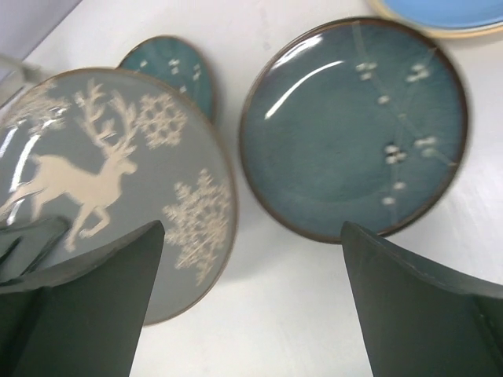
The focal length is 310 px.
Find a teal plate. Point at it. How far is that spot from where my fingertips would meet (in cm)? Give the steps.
Where the fingertips would meet: at (249, 228), depth ≈ 14.9 cm
Teal plate: at (354, 125), depth ≈ 31.0 cm
Ahead = object depth - fingertip depth = 31.0 - 14.9 = 16.1 cm
Right of the fingertips ≈ 10.4 cm
Down from the fingertips ≈ -8.6 cm
Total distance = sqrt(ahead^2 + right^2 + down^2) = sqrt(16.1^2 + 10.4^2 + (-8.6)^2) = 21.0 cm
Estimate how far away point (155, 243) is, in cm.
13.8
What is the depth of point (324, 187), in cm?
32.1
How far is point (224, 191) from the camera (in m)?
0.234
